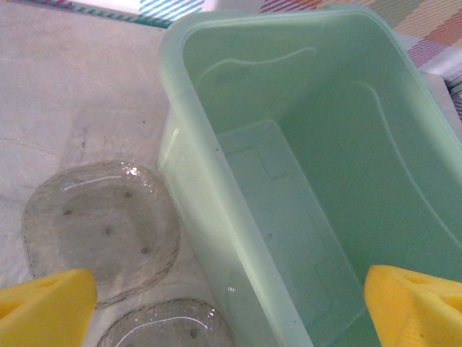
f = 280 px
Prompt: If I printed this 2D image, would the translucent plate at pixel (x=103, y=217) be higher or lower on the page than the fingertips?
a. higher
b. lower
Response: a

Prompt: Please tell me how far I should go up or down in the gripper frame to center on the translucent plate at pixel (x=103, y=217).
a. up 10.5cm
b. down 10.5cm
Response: b

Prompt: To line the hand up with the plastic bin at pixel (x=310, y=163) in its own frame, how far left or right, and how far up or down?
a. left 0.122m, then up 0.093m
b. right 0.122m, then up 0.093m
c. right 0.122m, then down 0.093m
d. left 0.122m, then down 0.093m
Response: c

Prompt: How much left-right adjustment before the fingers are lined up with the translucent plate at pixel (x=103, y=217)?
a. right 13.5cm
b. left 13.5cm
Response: b

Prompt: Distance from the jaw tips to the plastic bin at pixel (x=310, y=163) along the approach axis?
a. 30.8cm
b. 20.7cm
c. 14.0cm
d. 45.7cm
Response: a

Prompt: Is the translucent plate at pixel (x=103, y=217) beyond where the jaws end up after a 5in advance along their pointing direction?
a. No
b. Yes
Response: b

